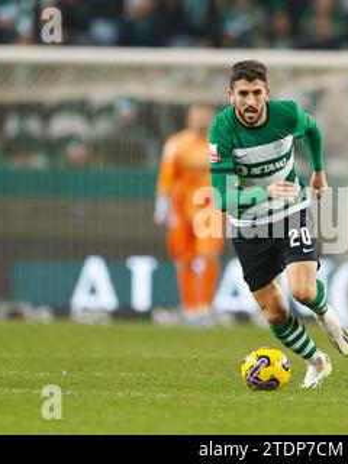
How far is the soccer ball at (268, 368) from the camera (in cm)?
1067.2
